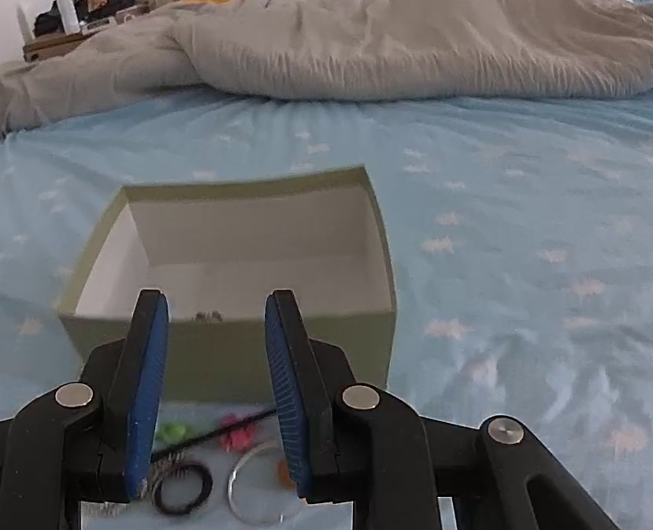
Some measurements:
(1) What's the depth to the spot at pixel <356, 109> in m?
Solution: 0.785m.
(2) What is the distance between the spot at pixel <317, 320> and the spot at pixel <52, 483>, measured point to point in m?
Solution: 0.260m.
(3) Compare the depth of the spot at pixel <442, 414> and the spot at pixel <119, 388>; which is closer to the camera?
Solution: The spot at pixel <119, 388>.
(4) Depth estimate for the spot at pixel <504, 196>, please. In m, please.
Solution: 0.566m.
(5) What's the distance to the spot at pixel <52, 483> from the camera position in m?
Solution: 0.054m.
(6) What's the 3D distance the spot at pixel <119, 388> to the spot at pixel <356, 109> in m?
Solution: 0.766m.
